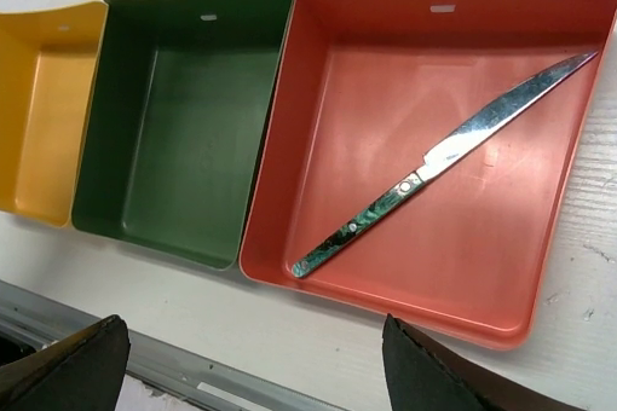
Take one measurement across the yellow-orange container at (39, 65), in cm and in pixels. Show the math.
True size ~ 22.1 cm
Edges: (11, 210), (46, 11)
Apparent size = sqrt((46 - 11)**2 + (210 - 11)**2) = 202 px
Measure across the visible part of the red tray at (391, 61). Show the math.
True size ~ 19.0 cm
Edges: (278, 85), (569, 165)
Apparent size = sqrt((569 - 278)**2 + (165 - 85)**2) = 302 px
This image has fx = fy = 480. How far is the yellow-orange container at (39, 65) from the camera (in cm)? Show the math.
Distance from the camera = focal length * true size / apparent size = 480 * 22.1 / 202 = 52.5 cm
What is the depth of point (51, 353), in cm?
10.7
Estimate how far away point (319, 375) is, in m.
0.36
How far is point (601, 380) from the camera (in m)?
0.27
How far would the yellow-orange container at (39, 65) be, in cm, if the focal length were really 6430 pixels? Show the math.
Distance from the camera = focal length * true size / apparent size = 6430 * 22.1 / 202 = 703.5 cm
